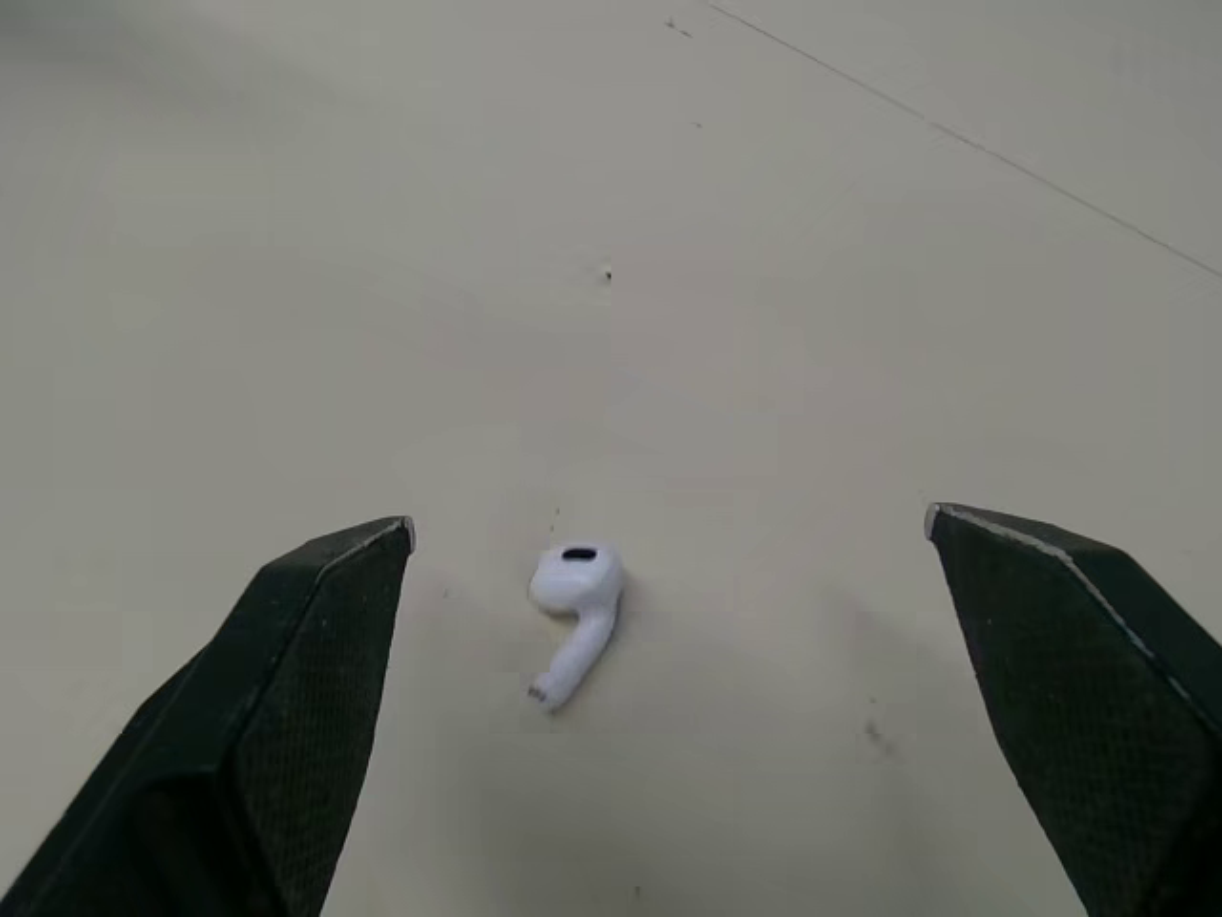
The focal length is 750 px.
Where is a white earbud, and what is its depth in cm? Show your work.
Location: (579, 577)
Edge pixels: (574, 691), (577, 544)
Size in the image = √((577 − 574)² + (691 − 544)²) = 147 px
Physical size ≈ 2.7 cm
Distance from the camera = focal length × physical size / size in the image = 750 × 2.7 / 147 = 13.8 cm
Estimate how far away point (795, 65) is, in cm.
27.0
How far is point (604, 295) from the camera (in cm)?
18.8
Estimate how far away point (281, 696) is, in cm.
6.3
